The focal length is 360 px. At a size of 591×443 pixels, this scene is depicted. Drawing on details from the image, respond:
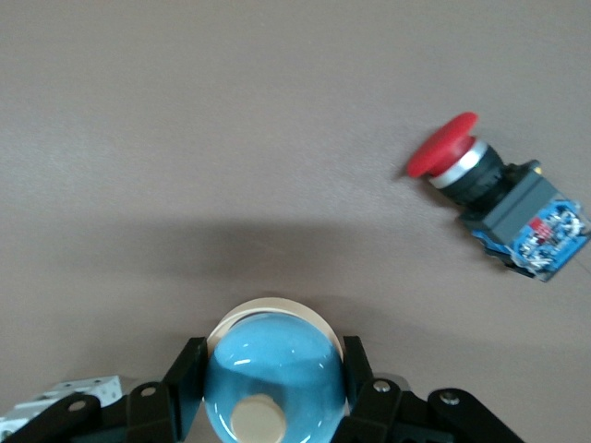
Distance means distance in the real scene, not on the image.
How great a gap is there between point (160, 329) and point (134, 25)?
166 millimetres

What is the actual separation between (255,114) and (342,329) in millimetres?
123

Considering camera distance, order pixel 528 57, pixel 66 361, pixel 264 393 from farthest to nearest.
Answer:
pixel 66 361 > pixel 528 57 > pixel 264 393

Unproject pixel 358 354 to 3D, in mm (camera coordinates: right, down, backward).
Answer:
(23, 50, -136)

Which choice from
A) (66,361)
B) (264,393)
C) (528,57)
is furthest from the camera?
(66,361)

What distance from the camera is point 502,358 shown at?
184mm

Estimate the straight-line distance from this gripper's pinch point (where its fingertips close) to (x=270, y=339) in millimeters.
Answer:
27

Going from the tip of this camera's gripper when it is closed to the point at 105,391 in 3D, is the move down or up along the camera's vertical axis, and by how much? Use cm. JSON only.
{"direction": "down", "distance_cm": 3.0}

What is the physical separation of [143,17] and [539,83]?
209mm

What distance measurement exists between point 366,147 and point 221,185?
0.08m

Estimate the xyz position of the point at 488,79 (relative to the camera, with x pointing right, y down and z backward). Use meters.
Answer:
(0.097, -0.073, -0.180)

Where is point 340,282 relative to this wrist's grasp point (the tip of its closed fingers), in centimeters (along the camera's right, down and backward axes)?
(3.3, -2.8, -2.5)

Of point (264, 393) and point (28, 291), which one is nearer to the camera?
point (264, 393)

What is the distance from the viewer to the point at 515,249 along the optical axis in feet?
0.51

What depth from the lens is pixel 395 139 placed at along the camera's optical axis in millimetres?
184

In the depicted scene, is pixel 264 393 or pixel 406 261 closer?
pixel 264 393

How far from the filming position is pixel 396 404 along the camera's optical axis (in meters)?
0.10

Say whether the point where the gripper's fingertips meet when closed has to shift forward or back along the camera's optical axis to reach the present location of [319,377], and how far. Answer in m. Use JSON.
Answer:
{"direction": "back", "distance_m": 0.026}

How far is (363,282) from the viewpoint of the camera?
7.39 inches

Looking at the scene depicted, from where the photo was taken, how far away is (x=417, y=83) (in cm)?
18.2

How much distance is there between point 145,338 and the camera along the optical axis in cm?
19.7

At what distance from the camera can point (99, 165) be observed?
19.6 cm

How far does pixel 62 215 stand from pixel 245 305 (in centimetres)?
12.0

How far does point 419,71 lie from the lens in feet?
0.60

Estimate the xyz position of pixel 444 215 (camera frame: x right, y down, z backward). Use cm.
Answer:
(7.6, -0.4, -18.4)

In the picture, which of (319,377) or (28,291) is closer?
(319,377)

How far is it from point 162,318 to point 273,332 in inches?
3.36
